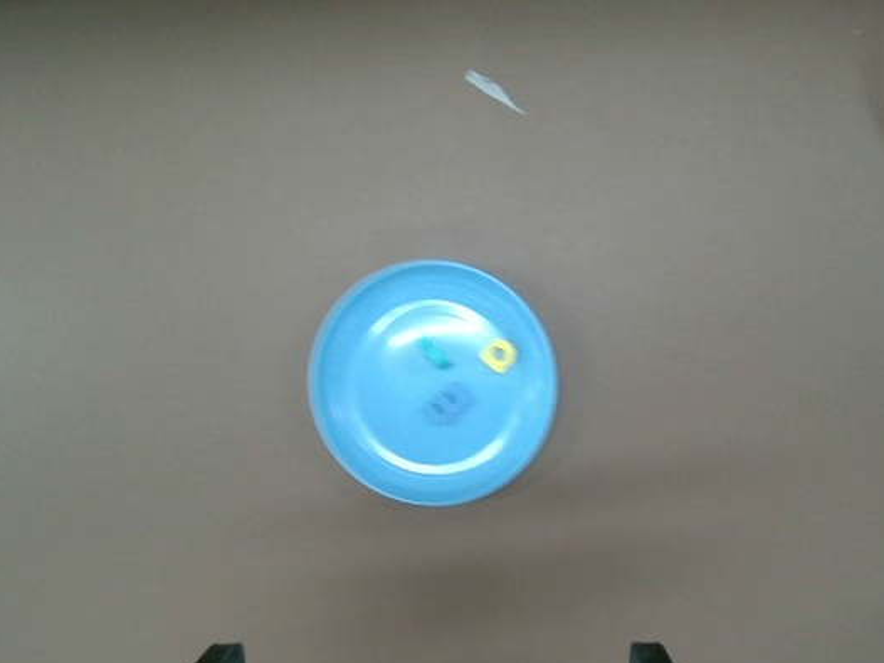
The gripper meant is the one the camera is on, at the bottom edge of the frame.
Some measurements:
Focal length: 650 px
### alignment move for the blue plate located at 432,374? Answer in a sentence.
Jog 3.0 centimeters to the left and 5.9 centimeters up.

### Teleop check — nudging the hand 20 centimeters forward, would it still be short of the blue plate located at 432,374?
yes

